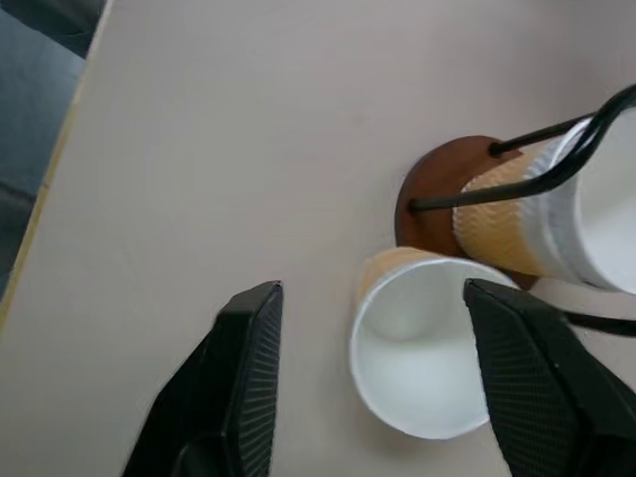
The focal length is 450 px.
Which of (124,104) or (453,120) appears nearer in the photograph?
(124,104)

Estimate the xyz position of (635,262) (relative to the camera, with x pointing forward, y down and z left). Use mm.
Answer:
(181, 10, -133)

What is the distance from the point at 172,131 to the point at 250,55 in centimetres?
5.8

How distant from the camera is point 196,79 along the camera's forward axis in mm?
233

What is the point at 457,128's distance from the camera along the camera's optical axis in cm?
27.2

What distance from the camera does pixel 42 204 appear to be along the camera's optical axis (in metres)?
0.214

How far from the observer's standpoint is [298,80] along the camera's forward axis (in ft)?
0.809

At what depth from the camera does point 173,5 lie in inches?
9.04

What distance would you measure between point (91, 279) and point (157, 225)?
0.041 metres

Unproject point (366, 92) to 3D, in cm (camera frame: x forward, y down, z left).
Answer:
(25.6, -8.4, -2.8)

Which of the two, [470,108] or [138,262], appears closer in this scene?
[138,262]

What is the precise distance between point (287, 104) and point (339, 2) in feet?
0.219

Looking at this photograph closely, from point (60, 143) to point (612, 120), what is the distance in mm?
234

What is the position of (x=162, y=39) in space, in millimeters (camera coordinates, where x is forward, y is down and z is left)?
(228, -101, 79)

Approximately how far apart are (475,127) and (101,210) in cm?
22.0

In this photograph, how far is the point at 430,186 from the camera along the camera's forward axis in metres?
0.256

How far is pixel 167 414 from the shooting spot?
6.3 cm

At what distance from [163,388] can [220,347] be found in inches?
0.41

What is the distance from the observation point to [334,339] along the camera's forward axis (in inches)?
9.87

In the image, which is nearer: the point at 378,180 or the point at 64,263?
the point at 64,263

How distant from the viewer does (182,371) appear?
6.9 centimetres
